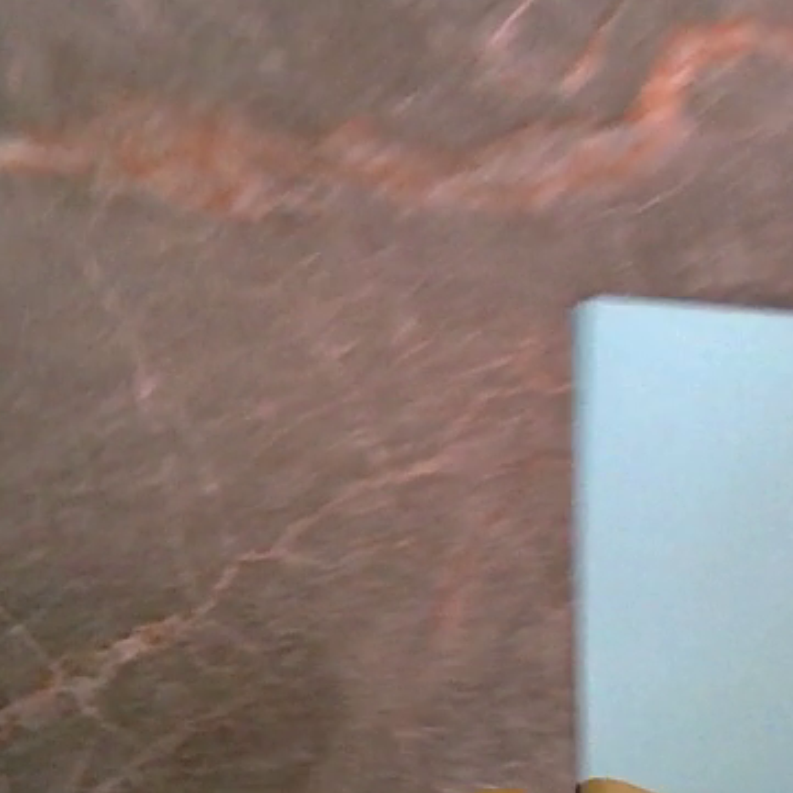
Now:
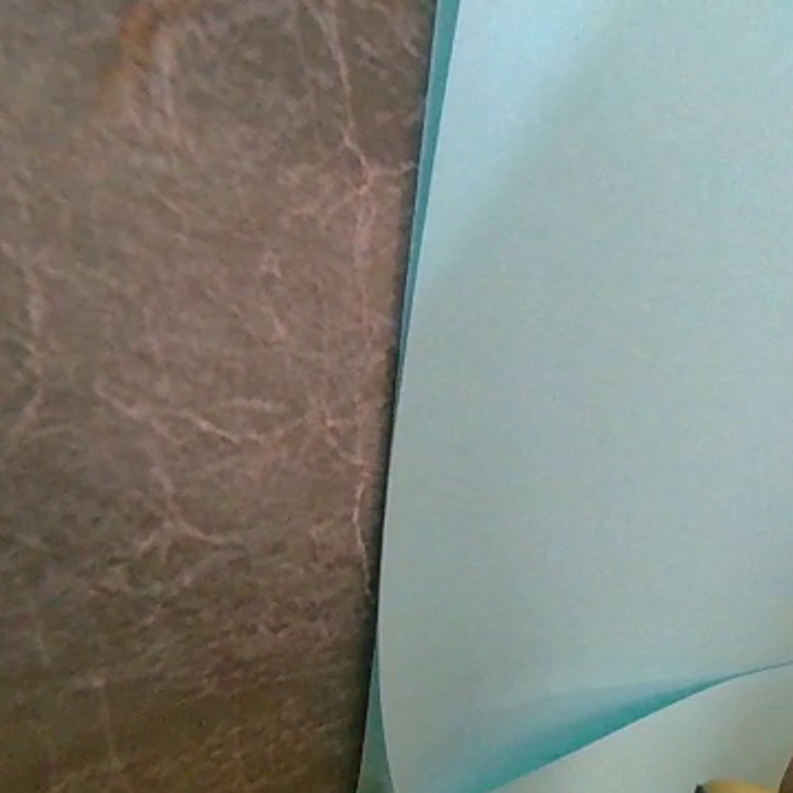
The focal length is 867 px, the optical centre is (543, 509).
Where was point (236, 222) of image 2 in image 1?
[499, 678]
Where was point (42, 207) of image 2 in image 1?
[416, 711]
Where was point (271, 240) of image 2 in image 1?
[516, 679]
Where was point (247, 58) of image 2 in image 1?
[497, 595]
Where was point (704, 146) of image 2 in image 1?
[754, 507]
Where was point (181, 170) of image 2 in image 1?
[472, 664]
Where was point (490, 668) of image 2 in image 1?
out of view
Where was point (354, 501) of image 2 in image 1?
out of view
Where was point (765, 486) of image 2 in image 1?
out of view
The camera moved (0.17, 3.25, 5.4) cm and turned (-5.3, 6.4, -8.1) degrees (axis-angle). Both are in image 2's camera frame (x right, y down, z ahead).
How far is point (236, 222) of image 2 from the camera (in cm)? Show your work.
Match in image 1: (499, 678)
Lens distortion: small
With the camera's turn undone = (499, 678) rotated by (5.3, -6.4, 8.1) degrees = (385, 583)
Disparity in y = 583 − 222 = 361 px
Pixels from centre = 583 − 509 = 74 px
Depth = (focal length × move down − pixels from centre × move ahead) ÷ disparity = (867 × 3.25 − 74 × 5.4) ÷ 361 = (2817.75 − 399.6) ÷ 361 = 2418.15 ÷ 361 = 6.7 cm
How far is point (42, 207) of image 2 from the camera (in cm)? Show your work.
Match in image 1: (416, 711)
Lens distortion: small
With the camera's turn undone = (416, 711) rotated by (5.3, -6.4, 8.1) degrees = (296, 605)
Disparity in y = 605 − 207 = 398 px
Pixels from centre = 605 − 509 = 96 px
Depth = (focal length × move down − pixels from centre × move ahead) ÷ disparity = (867 × 3.25 − 96 × 5.4) ÷ 398 = (2817.75 − 518.4) ÷ 398 = 2299.35 ÷ 398 = 5.8 cm
